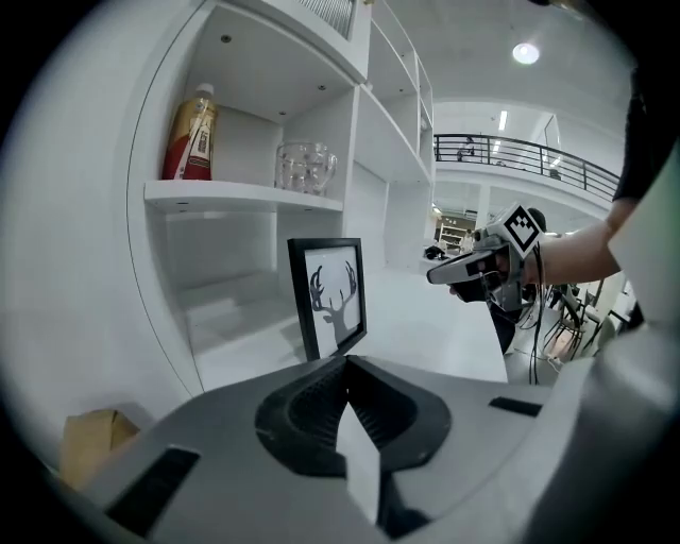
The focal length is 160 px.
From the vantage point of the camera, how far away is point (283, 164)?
0.20m

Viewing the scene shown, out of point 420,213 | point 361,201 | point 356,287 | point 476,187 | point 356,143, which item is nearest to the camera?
point 356,287

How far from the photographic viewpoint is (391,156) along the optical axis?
50.5cm

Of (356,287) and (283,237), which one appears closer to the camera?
(356,287)

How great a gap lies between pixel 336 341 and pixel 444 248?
1.59 meters

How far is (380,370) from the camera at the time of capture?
83mm

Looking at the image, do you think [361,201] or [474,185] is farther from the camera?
[474,185]

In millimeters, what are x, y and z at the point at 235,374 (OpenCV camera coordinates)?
(-161, 149, 192)

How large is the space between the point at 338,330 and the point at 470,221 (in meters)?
5.07

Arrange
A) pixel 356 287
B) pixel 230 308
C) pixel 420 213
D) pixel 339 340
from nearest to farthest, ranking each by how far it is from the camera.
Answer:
pixel 339 340, pixel 356 287, pixel 230 308, pixel 420 213

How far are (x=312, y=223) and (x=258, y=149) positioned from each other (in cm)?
24.5

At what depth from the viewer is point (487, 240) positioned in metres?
0.21

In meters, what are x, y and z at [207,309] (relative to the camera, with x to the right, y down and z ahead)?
(-0.313, 0.079, 0.304)

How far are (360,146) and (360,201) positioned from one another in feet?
0.86

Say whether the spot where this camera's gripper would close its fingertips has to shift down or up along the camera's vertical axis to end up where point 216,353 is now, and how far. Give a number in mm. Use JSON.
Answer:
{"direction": "down", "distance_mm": 80}

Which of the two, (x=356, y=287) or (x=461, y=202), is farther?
(x=461, y=202)

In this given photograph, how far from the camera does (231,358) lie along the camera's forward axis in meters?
0.22

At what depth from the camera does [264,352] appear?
0.808 feet

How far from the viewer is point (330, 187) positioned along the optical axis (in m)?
0.26

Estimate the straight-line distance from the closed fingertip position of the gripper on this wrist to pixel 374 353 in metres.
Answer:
0.20

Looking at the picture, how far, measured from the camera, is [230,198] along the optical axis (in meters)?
0.13

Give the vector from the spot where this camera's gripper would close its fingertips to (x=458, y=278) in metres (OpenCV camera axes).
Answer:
(0.162, -0.049, 0.096)

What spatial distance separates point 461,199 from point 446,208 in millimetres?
497

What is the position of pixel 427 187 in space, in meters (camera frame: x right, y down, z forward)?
(0.451, -0.470, 0.731)

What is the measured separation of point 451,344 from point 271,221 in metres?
0.54

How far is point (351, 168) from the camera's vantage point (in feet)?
0.80

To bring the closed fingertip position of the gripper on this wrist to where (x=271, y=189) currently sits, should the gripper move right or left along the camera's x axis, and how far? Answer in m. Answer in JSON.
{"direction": "left", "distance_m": 0.087}
